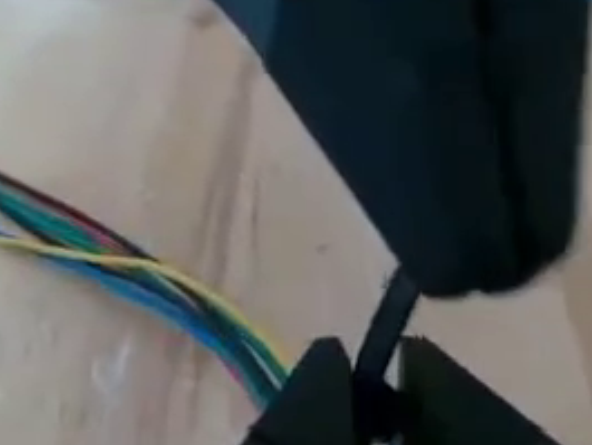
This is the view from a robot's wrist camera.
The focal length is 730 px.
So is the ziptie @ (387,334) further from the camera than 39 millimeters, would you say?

yes

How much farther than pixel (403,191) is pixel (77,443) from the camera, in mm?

approx. 113 millimeters

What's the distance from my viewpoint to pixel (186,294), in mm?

approx. 207 millimeters

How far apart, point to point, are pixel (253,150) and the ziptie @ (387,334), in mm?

approx. 165 millimeters

